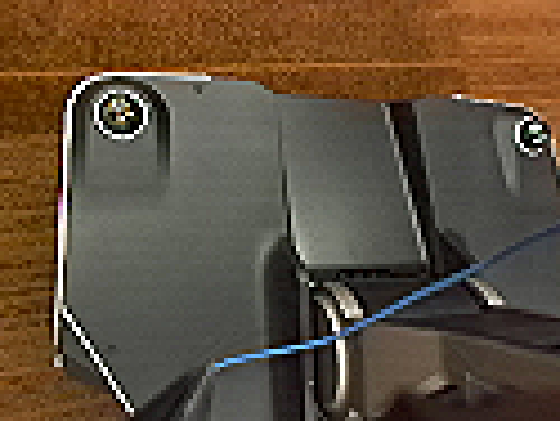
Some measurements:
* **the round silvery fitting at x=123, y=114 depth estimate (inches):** 16.3
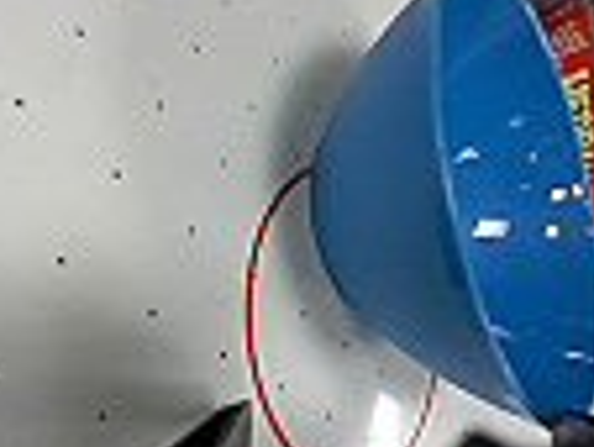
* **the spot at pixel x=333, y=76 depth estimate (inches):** 7.9
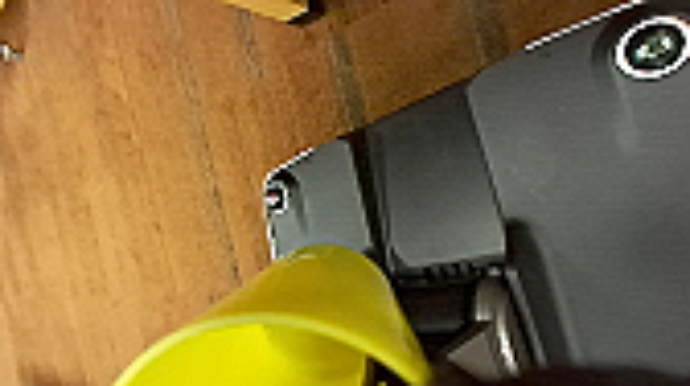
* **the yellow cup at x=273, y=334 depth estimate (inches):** 6.2
